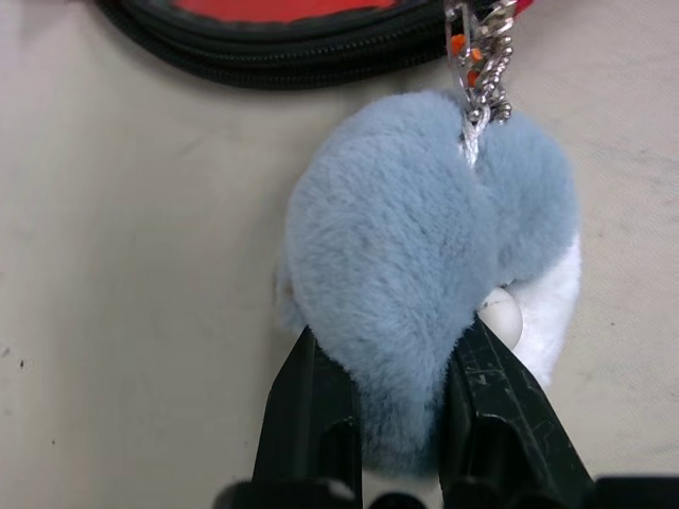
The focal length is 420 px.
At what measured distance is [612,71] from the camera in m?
0.110

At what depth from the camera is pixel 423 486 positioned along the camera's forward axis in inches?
2.70

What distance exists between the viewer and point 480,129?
0.254ft

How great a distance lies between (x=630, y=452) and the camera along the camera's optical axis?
11.0cm

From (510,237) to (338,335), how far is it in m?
0.039

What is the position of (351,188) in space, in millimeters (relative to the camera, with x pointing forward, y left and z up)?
(69, -2, 12)

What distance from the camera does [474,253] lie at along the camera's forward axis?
73 millimetres

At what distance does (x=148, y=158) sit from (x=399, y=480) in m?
0.119

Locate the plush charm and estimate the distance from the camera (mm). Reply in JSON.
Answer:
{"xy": [413, 255], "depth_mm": 67}

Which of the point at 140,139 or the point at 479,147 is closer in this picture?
the point at 479,147

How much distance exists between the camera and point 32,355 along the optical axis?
0.136 m

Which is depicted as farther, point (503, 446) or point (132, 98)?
point (132, 98)

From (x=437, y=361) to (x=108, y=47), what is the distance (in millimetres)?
148

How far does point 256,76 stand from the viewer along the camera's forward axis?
0.126m

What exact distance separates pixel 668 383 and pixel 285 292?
0.105 meters

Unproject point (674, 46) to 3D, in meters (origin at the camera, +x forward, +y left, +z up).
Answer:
(0.108, -0.089, 0.056)

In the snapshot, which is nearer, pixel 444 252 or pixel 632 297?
pixel 444 252

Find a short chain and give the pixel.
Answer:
(480, 64)

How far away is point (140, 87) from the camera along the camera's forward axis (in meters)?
0.137
